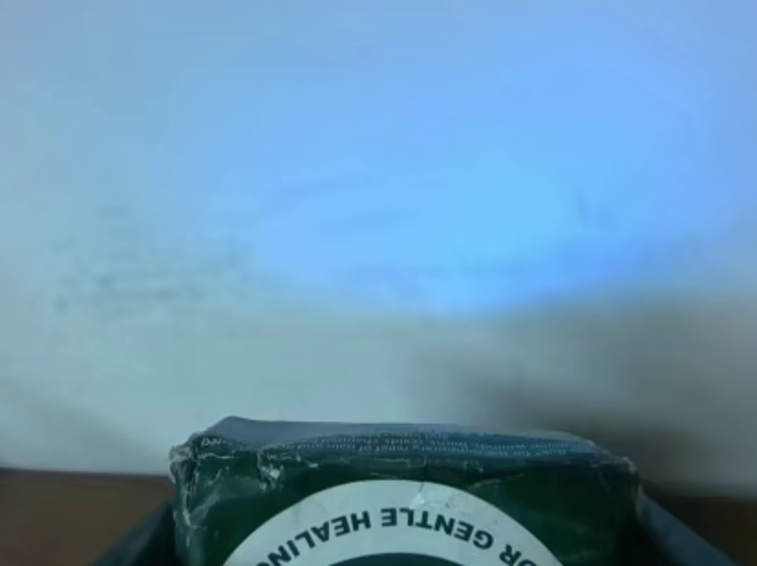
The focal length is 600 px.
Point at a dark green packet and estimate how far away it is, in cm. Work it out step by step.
Position in the image: (386, 539)
Opposite edges: (176, 537), (629, 537)
Size in the image = 629 - 176 = 453 px
Actual size ~ 6.0 cm
Distance = focal length * actual size / size in the image = 600 * 6.0 / 453 = 7.9 cm
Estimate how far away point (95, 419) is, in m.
0.336
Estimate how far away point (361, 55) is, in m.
0.160
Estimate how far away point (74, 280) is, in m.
0.256
